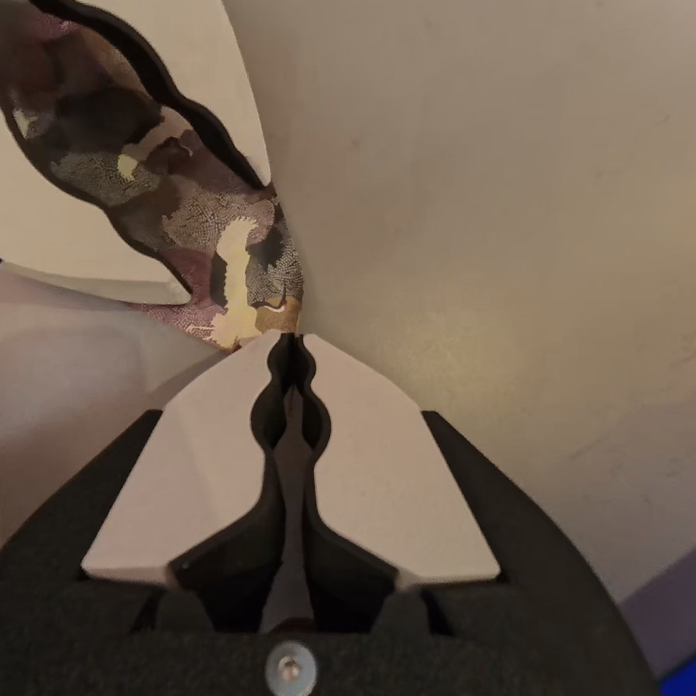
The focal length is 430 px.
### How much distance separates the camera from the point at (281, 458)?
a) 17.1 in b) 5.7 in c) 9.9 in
b)

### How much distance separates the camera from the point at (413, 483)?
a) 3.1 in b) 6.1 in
a)

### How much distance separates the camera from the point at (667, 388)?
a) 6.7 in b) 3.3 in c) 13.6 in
a)

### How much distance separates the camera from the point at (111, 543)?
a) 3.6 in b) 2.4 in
b)

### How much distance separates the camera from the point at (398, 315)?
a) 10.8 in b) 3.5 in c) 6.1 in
c)

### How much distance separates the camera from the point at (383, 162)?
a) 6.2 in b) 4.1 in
a)

